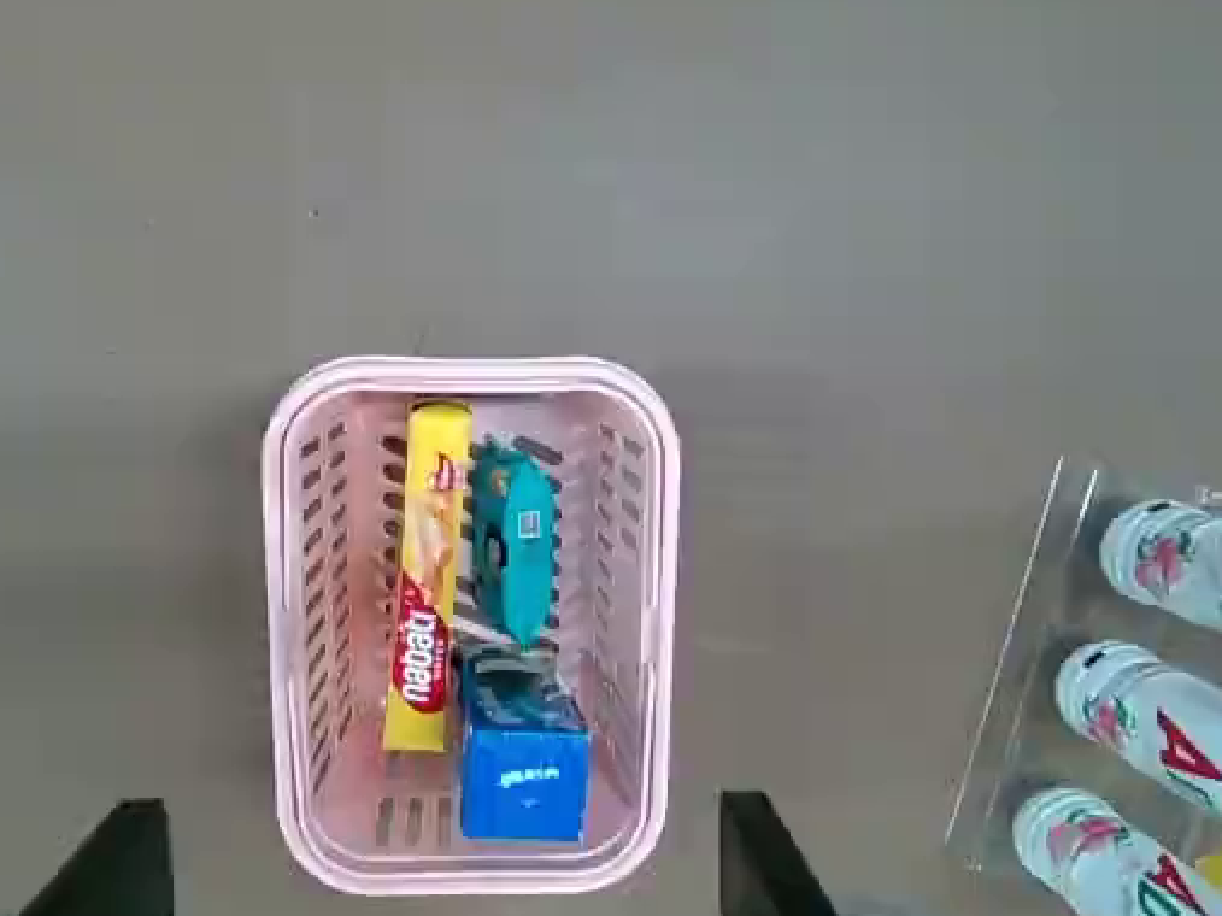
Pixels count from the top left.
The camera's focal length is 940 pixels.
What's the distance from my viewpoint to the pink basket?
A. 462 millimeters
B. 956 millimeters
A
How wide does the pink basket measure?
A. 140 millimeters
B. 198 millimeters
B
